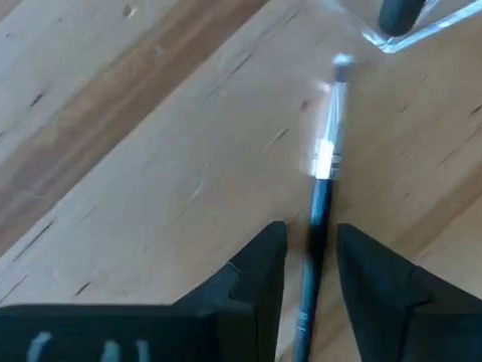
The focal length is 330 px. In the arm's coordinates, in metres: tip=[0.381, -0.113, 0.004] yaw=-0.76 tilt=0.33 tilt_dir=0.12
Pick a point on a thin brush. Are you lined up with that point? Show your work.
Thin brush: at (315, 217)
Going straight down, the gripper lands at: (315, 241)
Gap right in the picture ≈ -0.003 m
Gap up in the picture ≈ 0.010 m
Picture right, in the arm's axes = (cos(yaw), sin(yaw)) = (cos(-0.76), sin(-0.76)) = (0.725, -0.689)
Picture up, in the arm's axes = (-sin(yaw), cos(yaw)) = (0.689, 0.725)
Move = gap right × picture right + gap up × picture up = -0.003 × (0.725, -0.689) + 0.010 × (0.689, 0.725) = (0.005, 0.009) m
Target = tip + move = (0.381, -0.113) + (0.005, 0.009) = (0.386, -0.104) m
Distance to move = √(0.005² + 0.009²) = 0.010 m
Lined up (within 0.02 m)? 0.010 < 0.02, so yes
